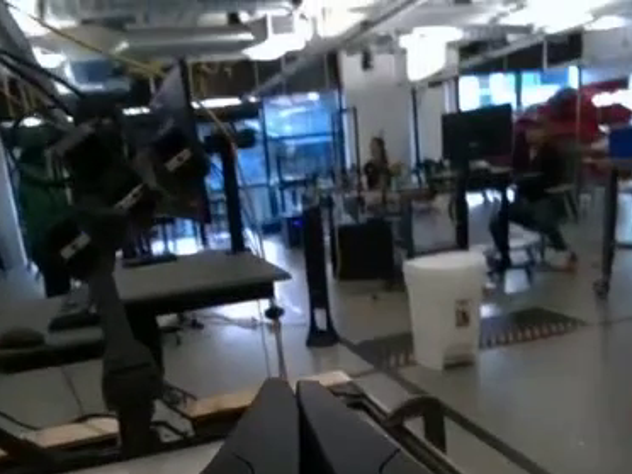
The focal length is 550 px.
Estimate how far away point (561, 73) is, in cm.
481.7
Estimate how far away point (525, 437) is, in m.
2.390
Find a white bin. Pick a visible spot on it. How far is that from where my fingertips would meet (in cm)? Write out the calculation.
Where the fingertips would meet: pixel (296, 404), depth ~ 10.9 cm
White bin: pixel (444, 277), depth ~ 310.2 cm
Forward = object depth - fingertip depth = 310.2 - 10.9 = 299.3 cm
Right of the fingertips ~ 112.0 cm
Down from the fingertips ~ -19.9 cm
Total distance = sqrt(forward**2 + right**2 + down**2) = sqrt(299.3**2 + 112.0**2 + (-19.9)**2) = 320.2 cm
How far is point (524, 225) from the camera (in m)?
4.868
